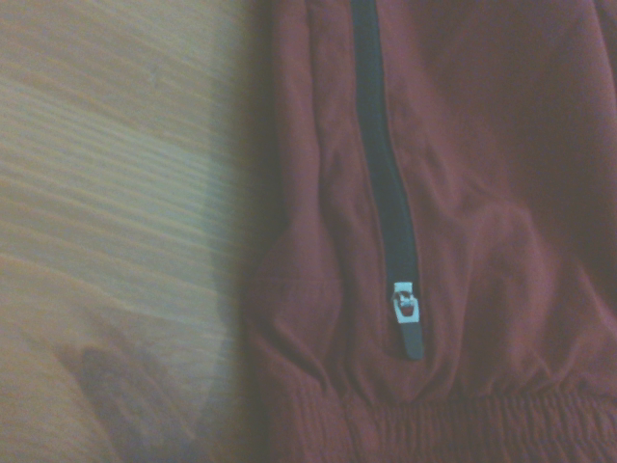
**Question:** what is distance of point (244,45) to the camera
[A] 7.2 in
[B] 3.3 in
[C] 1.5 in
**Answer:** [A] 7.2 in

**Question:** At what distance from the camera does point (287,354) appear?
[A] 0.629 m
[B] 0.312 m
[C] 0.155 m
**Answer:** [C] 0.155 m

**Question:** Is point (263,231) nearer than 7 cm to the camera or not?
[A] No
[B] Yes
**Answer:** [A] No

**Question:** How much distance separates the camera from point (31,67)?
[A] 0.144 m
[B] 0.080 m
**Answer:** [A] 0.144 m

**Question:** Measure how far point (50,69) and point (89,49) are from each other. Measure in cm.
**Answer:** 1.2 cm

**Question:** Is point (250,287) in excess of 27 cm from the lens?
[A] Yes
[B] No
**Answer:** [B] No

